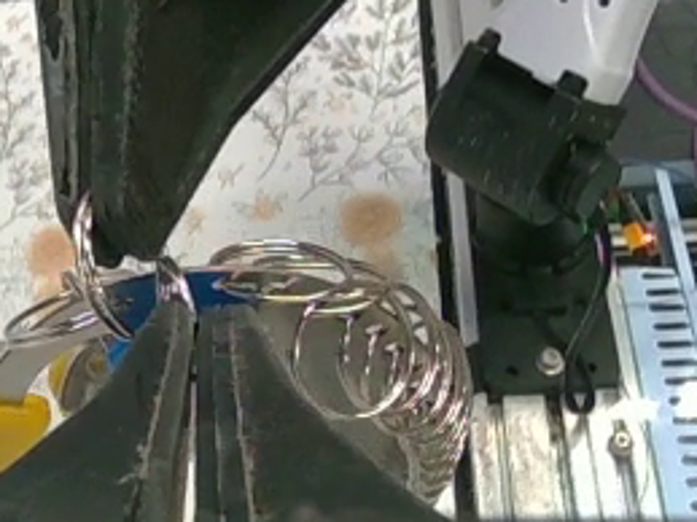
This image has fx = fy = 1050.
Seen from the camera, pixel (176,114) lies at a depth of 15.0 cm.
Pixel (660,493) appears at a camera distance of 54.6 cm.
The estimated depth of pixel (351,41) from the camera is 73.4 cm.
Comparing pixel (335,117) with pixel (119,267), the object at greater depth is pixel (335,117).
